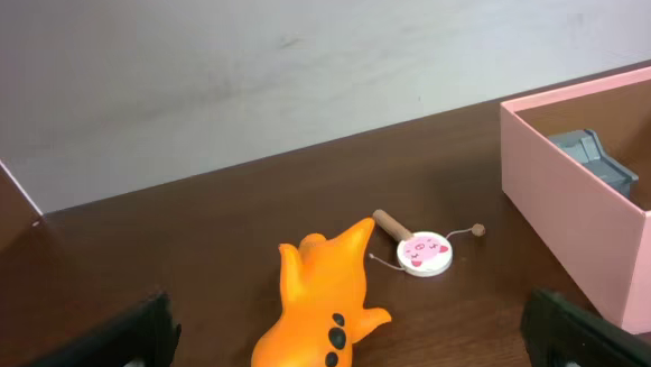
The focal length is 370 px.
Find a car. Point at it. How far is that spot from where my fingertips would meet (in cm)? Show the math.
Where the fingertips would meet: pixel (350, 309), depth ≈ 9.5 cm
Car: pixel (594, 161), depth ≈ 29.1 cm
Forward = object depth − fingertip depth = 29.1 − 9.5 = 19.6 cm
Right of the fingertips ≈ 19.5 cm
Down from the fingertips ≈ -4.9 cm
Distance = √(forward² + right² + down²) = √(19.6² + 19.5² + (-4.9)²) = 28.1 cm
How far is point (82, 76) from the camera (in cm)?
55.0
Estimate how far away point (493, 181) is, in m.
0.413
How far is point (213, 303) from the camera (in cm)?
35.4
